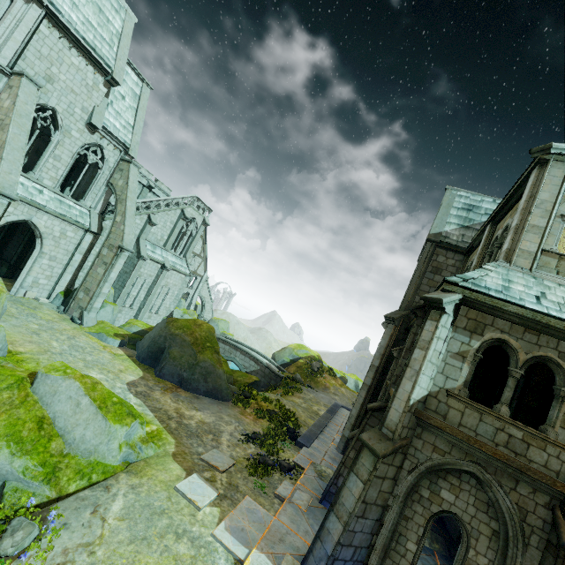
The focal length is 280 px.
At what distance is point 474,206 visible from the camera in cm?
1919

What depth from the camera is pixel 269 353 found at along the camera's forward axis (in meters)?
78.4

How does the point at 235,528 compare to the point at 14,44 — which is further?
the point at 14,44

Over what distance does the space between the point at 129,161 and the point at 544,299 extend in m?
24.6

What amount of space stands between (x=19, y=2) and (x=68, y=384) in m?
19.5

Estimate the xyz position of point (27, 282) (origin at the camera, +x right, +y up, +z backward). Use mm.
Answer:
(-16679, -29, -18500)

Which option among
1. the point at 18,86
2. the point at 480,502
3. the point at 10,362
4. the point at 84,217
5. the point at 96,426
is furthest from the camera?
the point at 84,217

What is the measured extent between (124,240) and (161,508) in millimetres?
16451

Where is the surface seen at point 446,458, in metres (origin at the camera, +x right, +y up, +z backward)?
(4.14, -4.45, -7.14)

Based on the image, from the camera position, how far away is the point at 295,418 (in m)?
18.2

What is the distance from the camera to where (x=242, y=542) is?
7.38m

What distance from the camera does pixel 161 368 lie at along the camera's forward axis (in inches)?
633

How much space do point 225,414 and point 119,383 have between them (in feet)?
18.1

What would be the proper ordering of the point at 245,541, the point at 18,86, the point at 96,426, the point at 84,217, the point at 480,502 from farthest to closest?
the point at 84,217, the point at 18,86, the point at 96,426, the point at 245,541, the point at 480,502

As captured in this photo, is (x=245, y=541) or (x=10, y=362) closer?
(x=245, y=541)

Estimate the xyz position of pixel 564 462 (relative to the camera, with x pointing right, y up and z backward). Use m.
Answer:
(6.47, -4.12, -6.48)

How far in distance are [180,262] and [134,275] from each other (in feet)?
20.0

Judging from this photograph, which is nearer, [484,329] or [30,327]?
[484,329]

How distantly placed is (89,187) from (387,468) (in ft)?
79.4

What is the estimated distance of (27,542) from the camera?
5.48m

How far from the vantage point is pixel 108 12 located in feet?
60.9

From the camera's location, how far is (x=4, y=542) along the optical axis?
535cm

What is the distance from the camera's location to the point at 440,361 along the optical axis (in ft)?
25.3
